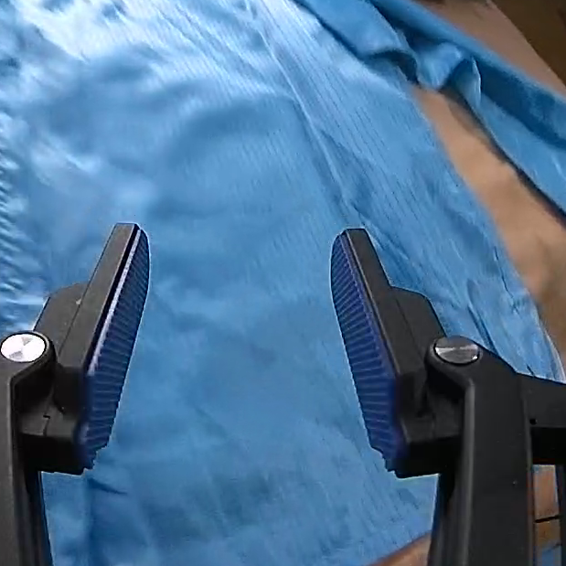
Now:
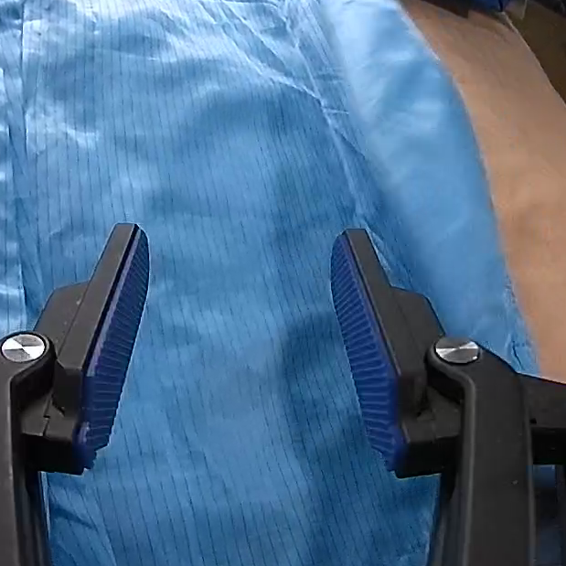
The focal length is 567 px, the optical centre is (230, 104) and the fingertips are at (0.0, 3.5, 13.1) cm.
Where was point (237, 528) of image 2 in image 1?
[258, 491]
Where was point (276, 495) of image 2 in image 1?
[292, 459]
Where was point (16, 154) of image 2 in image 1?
[28, 185]
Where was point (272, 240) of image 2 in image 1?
[265, 231]
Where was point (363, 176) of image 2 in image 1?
[347, 165]
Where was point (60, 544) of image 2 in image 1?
[95, 514]
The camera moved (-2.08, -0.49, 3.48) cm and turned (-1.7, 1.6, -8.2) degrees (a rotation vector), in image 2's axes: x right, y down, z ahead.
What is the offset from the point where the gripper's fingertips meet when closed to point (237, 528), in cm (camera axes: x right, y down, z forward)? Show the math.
Same point in image 1: (258, 491)
Lens distortion: too large to triangulate
Depth ~ 18.3 cm
Right of the camera ~ 0.3 cm
Down from the camera ~ 17.3 cm
From the fingertips = (right, down, depth) - fingertips = (0.3, 17.3, 18.3) - (0.0, 3.5, 13.1) = (0.3, 13.8, 5.2) cm
Would the fingertips close on that exact spot? no
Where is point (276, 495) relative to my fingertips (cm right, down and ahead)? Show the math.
Same point in image 1: (292, 459)
Lens distortion: too large to triangulate
Depth ~ 20.0 cm
Right of the camera ~ 2.0 cm
Down from the camera ~ 16.8 cm
From the fingertips = (right, down, depth) - fingertips = (2.0, 16.8, 20.0) - (0.0, 3.5, 13.1) = (2.0, 13.3, 6.9) cm
Would the fingertips close on that exact spot? no
